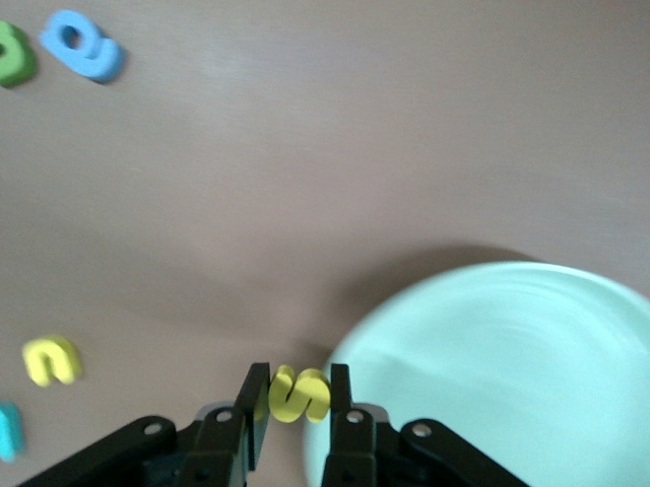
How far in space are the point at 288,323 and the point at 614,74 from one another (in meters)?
0.207

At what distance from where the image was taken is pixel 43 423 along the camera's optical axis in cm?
23.1

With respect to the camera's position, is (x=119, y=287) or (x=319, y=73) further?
(x=119, y=287)

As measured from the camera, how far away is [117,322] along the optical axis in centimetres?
21.9

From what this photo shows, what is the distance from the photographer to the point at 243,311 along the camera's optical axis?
8.50 inches

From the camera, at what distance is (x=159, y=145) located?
20.2cm

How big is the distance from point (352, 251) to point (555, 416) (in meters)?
0.145

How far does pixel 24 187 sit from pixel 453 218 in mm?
227

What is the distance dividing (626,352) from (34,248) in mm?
321

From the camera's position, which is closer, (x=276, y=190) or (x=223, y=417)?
(x=223, y=417)

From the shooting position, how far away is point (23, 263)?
21.4 centimetres

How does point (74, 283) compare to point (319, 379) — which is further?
point (74, 283)

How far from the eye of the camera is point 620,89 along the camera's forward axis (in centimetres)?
19.2

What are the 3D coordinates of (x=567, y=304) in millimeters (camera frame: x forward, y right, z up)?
(200, 123, -31)

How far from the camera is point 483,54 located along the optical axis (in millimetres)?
191

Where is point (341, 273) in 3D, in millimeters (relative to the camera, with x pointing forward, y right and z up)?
(211, 8, -15)

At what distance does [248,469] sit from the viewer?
4.96 inches
